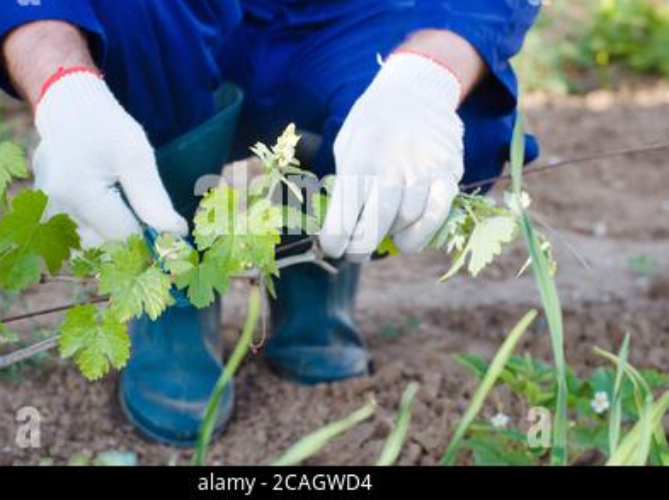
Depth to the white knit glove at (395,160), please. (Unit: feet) 4.7 ft.
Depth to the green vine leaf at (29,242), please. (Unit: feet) 4.2 ft.
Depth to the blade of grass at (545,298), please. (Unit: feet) 4.1 ft.
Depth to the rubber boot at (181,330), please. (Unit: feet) 5.5 ft.
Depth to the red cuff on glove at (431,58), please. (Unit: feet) 4.9 ft.
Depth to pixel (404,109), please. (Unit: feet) 4.7 ft.
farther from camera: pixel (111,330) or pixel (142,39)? Pixel (142,39).
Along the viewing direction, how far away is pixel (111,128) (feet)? 4.5 ft.
